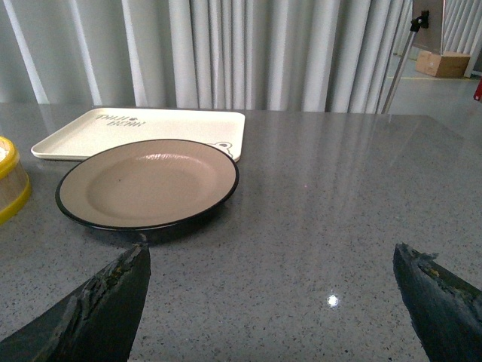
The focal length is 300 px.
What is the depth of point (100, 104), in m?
0.813
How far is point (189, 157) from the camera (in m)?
0.463
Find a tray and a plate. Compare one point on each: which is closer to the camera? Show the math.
Tray: at (101, 130), depth ≈ 65.8 cm
Plate: at (154, 184), depth ≈ 42.2 cm
Depths: 42.2 < 65.8
Closer to the camera: plate
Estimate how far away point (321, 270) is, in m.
0.317
